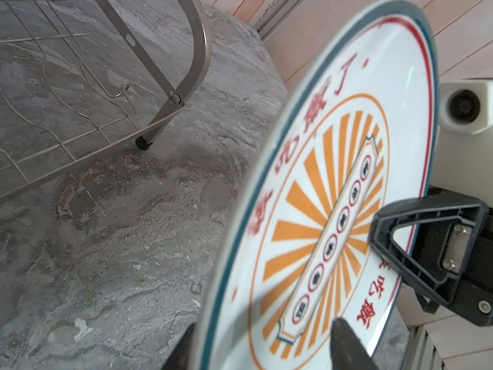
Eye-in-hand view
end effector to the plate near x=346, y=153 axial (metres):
0.042
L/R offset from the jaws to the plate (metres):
right 0.029
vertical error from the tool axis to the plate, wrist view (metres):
up 0.037
